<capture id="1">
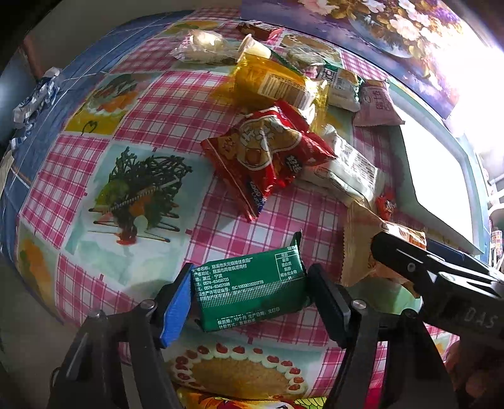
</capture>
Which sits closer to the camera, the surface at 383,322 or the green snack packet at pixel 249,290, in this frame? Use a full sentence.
Comparing the surface at 383,322 and the green snack packet at pixel 249,290, the smaller distance from the camera belongs to the surface at 383,322.
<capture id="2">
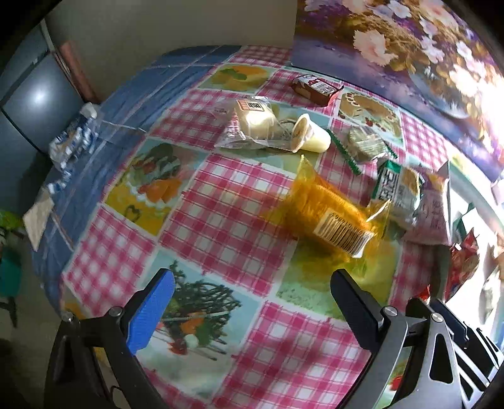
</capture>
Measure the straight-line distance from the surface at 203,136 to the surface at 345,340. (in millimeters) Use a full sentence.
The segment joining the surface at 203,136 and the surface at 345,340 has a length of 282 mm.
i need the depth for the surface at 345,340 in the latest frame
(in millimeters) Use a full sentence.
The surface at 345,340 in the latest frame appears at a camera distance of 136 mm.
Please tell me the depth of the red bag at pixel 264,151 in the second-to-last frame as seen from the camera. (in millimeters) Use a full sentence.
Along the camera's viewing axis, the red bag at pixel 264,151 in the second-to-last frame is 120 mm out.
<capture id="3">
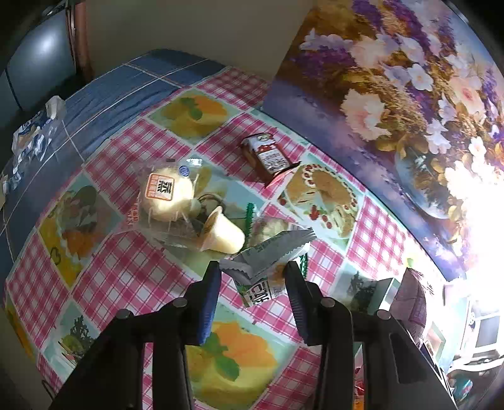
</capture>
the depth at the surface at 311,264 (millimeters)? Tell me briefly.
The depth of the surface at 311,264 is 216 mm.
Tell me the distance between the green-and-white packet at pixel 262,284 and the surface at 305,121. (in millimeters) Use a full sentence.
As the crow flies, the green-and-white packet at pixel 262,284 to the surface at 305,121 is 265 mm.
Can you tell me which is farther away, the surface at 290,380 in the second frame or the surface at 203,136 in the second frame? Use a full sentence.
Comparing how far the surface at 290,380 in the second frame and the surface at 203,136 in the second frame are from the camera, the farther is the surface at 203,136 in the second frame.
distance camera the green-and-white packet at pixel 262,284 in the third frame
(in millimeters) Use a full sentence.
The image puts the green-and-white packet at pixel 262,284 in the third frame at a depth of 117 mm.
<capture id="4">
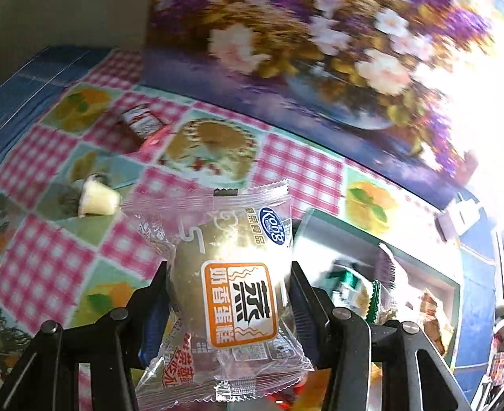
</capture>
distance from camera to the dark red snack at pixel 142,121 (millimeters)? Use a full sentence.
The dark red snack at pixel 142,121 lies at roughly 282 mm from the camera.
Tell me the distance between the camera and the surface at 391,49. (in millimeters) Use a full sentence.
In camera coordinates, the surface at 391,49 has a depth of 231 mm.
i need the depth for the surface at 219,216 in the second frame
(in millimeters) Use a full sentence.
The surface at 219,216 in the second frame sits 190 mm from the camera.
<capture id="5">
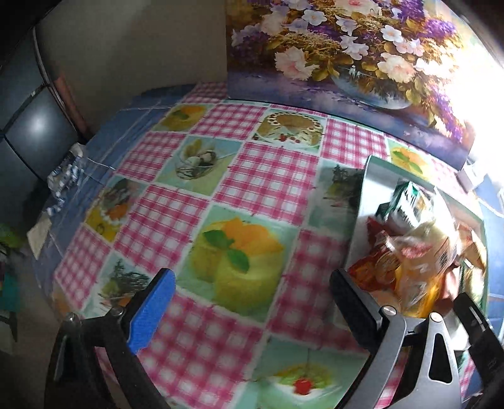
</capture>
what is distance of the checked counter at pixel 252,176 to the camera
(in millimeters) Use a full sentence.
Relative to the camera, the checked counter at pixel 252,176 sits at a depth of 269 mm.
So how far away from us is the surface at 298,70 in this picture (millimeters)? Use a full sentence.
The camera is separated from the surface at 298,70 by 290 mm.
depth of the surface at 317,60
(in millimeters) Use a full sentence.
As far as I can tell, the surface at 317,60 is 261 mm from the camera.
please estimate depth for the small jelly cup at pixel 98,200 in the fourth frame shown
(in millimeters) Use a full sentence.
Looking through the camera, the small jelly cup at pixel 98,200 in the fourth frame shown is about 215 mm away.
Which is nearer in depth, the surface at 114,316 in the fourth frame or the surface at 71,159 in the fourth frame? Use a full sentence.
Comparing how far the surface at 114,316 in the fourth frame and the surface at 71,159 in the fourth frame are from the camera, the nearer is the surface at 114,316 in the fourth frame.
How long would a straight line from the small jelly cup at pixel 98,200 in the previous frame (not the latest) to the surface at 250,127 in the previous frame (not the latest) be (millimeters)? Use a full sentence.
From the small jelly cup at pixel 98,200 in the previous frame (not the latest) to the surface at 250,127 in the previous frame (not the latest) it is 228 mm.
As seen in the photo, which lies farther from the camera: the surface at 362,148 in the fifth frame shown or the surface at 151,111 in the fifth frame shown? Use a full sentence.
Given the surface at 362,148 in the fifth frame shown and the surface at 151,111 in the fifth frame shown, the farther one from the lens is the surface at 151,111 in the fifth frame shown.
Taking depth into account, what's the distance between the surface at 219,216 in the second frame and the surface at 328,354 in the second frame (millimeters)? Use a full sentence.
The 3D distance between the surface at 219,216 in the second frame and the surface at 328,354 in the second frame comes to 171 mm.
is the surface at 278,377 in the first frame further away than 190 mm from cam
nope
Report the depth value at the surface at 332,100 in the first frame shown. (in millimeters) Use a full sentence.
Along the camera's viewing axis, the surface at 332,100 in the first frame shown is 173 mm out.
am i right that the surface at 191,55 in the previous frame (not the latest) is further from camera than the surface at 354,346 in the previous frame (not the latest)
yep
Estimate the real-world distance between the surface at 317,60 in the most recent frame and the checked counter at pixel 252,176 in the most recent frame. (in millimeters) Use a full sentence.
The 3D distance between the surface at 317,60 in the most recent frame and the checked counter at pixel 252,176 in the most recent frame comes to 266 mm.
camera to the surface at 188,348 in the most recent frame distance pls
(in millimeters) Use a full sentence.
In camera coordinates, the surface at 188,348 in the most recent frame has a depth of 167 mm.
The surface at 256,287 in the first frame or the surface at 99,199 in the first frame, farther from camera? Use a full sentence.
Looking at the surface at 256,287 in the first frame and the surface at 99,199 in the first frame, the one further back is the surface at 99,199 in the first frame.
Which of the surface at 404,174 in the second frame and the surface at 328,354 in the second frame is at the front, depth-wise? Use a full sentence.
Weighing the surface at 404,174 in the second frame against the surface at 328,354 in the second frame for camera distance, the nearer is the surface at 328,354 in the second frame.
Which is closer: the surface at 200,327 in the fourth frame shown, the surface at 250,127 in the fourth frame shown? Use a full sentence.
Checking the surface at 200,327 in the fourth frame shown against the surface at 250,127 in the fourth frame shown, the one with less depth is the surface at 200,327 in the fourth frame shown.
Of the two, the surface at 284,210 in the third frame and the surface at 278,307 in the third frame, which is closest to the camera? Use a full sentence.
Of the surface at 284,210 in the third frame and the surface at 278,307 in the third frame, the camera is closer to the surface at 278,307 in the third frame.
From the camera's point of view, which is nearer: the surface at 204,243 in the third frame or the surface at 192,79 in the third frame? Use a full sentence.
Looking at the surface at 204,243 in the third frame and the surface at 192,79 in the third frame, the camera sits closer to the surface at 204,243 in the third frame.
